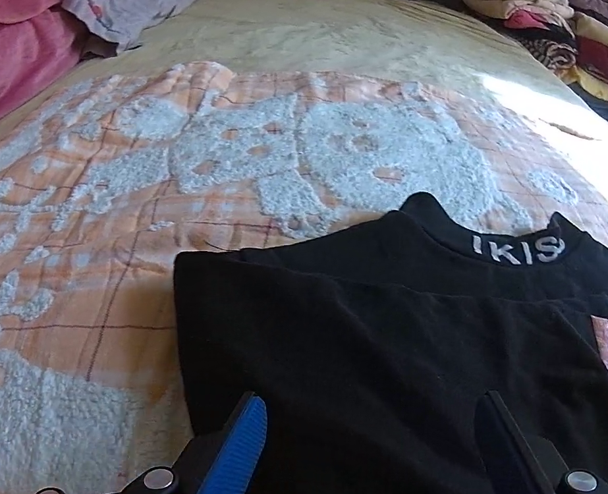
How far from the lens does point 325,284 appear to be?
188 millimetres

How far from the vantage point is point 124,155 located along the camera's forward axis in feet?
1.02

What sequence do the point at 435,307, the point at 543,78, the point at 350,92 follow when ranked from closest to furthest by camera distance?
the point at 435,307
the point at 350,92
the point at 543,78

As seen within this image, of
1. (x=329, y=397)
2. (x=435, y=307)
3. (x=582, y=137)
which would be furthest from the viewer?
(x=582, y=137)

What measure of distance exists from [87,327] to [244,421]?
5.28 inches

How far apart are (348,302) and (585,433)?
13.5 cm

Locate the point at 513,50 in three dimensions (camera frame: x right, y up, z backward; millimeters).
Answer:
(564, 588, -954)

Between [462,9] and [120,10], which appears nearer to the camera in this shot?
[120,10]

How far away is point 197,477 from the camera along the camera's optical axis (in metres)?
0.07

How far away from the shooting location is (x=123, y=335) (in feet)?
0.61

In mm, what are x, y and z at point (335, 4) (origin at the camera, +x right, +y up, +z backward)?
(61, 683, -994)

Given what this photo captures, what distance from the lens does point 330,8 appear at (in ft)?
3.10

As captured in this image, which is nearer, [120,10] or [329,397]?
[329,397]

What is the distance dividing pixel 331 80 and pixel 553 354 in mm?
410

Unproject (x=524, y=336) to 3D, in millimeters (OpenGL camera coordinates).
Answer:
(117, -46, -189)

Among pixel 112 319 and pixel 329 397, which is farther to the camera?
pixel 112 319

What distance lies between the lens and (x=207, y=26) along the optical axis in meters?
0.69

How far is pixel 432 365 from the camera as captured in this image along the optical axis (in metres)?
0.16

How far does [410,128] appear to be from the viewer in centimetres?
39.6

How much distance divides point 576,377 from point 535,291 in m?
0.07

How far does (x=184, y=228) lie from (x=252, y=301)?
0.10m

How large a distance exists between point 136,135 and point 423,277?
0.27 meters

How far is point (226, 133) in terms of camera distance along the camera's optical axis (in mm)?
348
